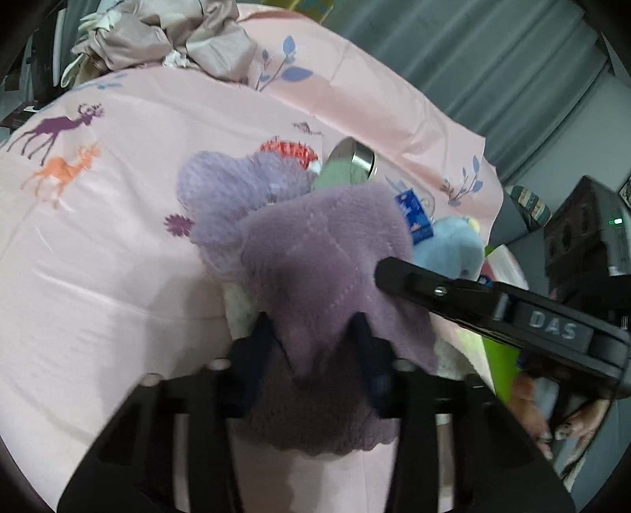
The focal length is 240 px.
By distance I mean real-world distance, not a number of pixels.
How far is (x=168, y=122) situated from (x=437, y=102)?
3.522 feet

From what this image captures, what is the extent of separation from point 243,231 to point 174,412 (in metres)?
0.09

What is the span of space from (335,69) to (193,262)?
47.2cm

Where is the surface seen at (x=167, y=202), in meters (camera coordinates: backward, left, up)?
(-0.160, 0.115, 0.048)

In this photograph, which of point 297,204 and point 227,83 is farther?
point 227,83

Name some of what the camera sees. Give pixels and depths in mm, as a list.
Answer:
- pink sheet (118, 245): 123 mm
- lilac knit cloth (229, 197): 138 mm
- purple towel (323, 253): 118 mm

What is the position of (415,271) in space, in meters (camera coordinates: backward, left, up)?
(-0.114, -0.051, -0.004)

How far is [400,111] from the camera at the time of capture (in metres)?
0.46

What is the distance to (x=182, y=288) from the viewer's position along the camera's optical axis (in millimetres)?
137

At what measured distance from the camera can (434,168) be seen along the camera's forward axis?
541 millimetres

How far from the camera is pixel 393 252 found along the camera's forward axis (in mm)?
134

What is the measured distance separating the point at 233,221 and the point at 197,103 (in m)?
0.25

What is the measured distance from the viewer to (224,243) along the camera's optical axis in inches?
5.11

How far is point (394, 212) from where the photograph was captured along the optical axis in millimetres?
138

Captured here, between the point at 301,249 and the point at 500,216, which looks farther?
the point at 500,216

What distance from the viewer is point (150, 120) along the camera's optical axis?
18.8 centimetres

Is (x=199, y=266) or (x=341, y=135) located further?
(x=341, y=135)

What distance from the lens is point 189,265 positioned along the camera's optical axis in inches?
5.81
